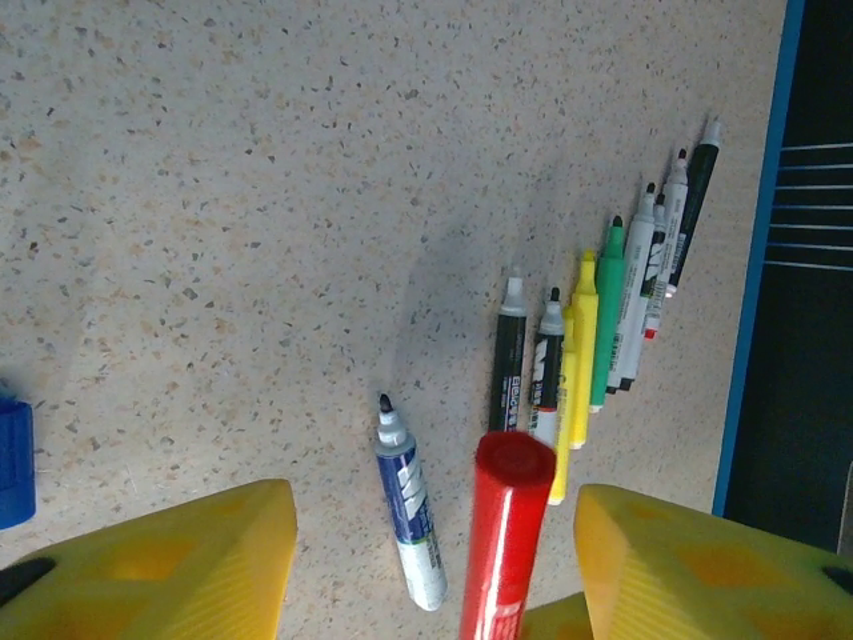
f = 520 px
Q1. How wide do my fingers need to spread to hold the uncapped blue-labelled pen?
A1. approximately 0.018 m

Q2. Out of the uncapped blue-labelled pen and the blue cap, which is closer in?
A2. the blue cap

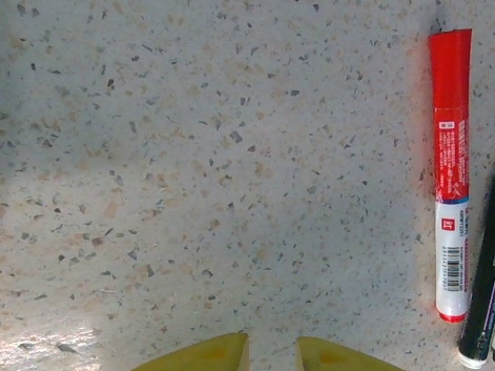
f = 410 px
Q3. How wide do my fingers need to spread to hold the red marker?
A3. approximately 0.015 m

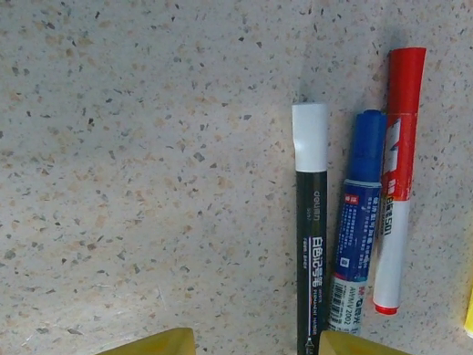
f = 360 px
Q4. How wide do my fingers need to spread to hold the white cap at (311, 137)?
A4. approximately 0.015 m

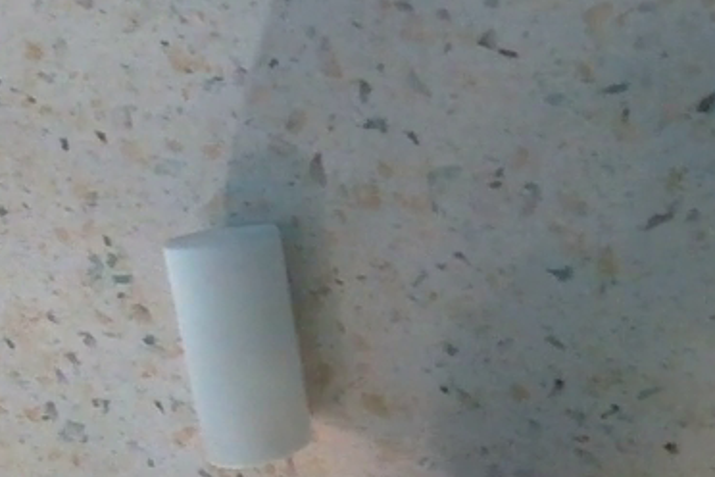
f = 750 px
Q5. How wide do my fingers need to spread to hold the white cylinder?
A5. approximately 0.015 m

